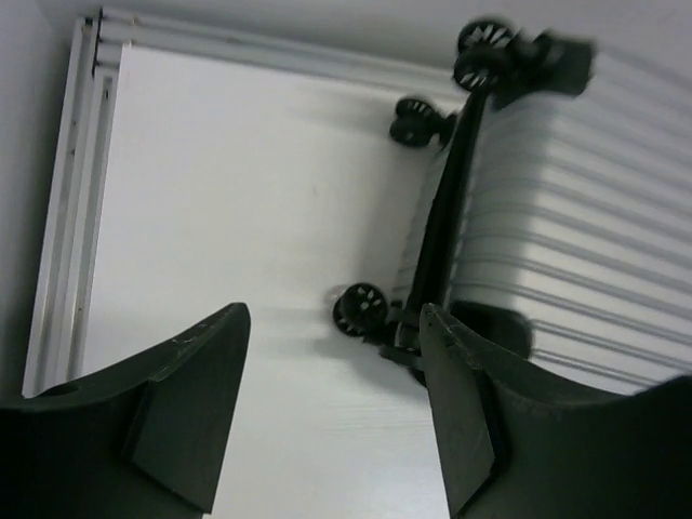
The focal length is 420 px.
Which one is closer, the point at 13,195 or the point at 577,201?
the point at 577,201

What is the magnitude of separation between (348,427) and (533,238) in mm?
290

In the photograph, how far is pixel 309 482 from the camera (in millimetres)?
458

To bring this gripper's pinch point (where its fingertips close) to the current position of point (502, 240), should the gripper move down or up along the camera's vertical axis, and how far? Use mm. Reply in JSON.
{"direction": "up", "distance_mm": 36}

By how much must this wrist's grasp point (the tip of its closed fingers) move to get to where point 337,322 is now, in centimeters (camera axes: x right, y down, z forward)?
(-0.7, 4.8, 32.7)

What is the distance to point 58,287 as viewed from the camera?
441mm

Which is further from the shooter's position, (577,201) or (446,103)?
(446,103)

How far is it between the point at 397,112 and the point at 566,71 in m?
0.21

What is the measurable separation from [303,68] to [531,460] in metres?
0.56

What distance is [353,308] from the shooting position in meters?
0.46

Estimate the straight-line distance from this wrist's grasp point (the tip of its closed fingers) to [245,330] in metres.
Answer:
0.03

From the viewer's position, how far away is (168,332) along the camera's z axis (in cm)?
44.8

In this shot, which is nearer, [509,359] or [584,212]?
[509,359]

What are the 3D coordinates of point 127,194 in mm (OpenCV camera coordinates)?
(-244, -78, 460)

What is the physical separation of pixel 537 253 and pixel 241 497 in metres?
0.38

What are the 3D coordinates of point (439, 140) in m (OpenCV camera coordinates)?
(0.110, -0.153, 0.513)

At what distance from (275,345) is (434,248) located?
208 millimetres

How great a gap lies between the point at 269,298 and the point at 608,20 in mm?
539

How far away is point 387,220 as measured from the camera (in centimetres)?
52.3

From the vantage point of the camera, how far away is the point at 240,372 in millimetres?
140

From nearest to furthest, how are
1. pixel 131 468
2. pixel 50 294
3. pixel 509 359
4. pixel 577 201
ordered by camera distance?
pixel 131 468, pixel 509 359, pixel 577 201, pixel 50 294

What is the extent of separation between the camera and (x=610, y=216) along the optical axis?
35.4 centimetres

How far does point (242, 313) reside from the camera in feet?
0.49

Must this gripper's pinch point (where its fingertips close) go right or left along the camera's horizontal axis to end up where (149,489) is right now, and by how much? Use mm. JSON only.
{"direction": "left", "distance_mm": 32}

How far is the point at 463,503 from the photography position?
96mm

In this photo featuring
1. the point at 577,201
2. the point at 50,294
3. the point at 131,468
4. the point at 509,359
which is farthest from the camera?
the point at 50,294

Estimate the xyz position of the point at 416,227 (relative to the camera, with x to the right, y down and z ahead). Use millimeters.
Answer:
(81, -45, 505)
